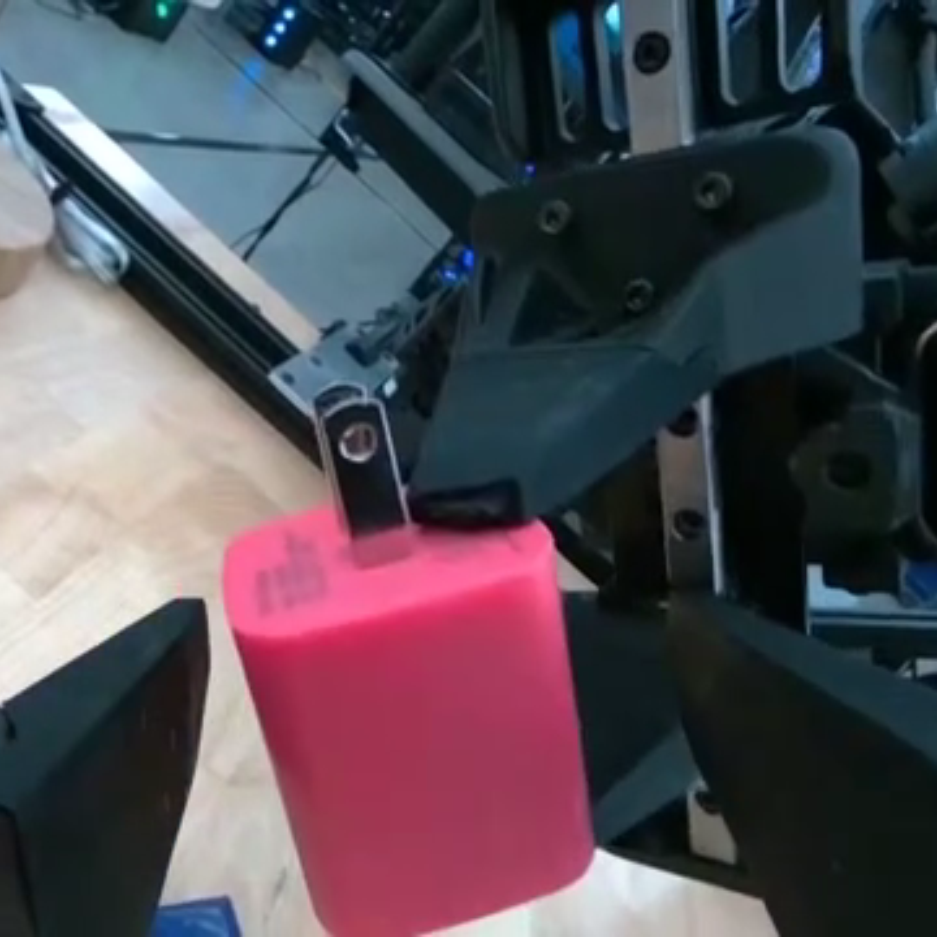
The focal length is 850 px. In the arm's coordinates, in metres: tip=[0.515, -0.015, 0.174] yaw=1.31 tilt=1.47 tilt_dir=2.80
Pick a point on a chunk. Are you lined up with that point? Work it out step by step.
Chunk: at (415, 717)
Where the gripper would land, going straight down: (433, 624)
Offset right in the picture ≈ -0.008 m
Offset up in the picture ≈ -0.025 m
Picture right, in the arm's axes = (cos(yaw), sin(yaw)) = (cos(1.31), sin(1.31)) = (0.258, 0.966)
Picture up, in the arm's axes = (-sin(yaw), cos(yaw)) = (-0.966, 0.258)
Move = offset right · picture right + offset up · picture up = -0.008 · (0.258, 0.966) + (-0.025) · (-0.966, 0.258) = (0.022, -0.014) m
New position = tip + move = (0.515, -0.015) + (0.022, -0.014) = (0.537, -0.029) m
Length of the move = √(0.022² + (-0.014)²) = 0.026 m
Lined up (within 0.02 m)? 0.026 ≥ 0.02, so no
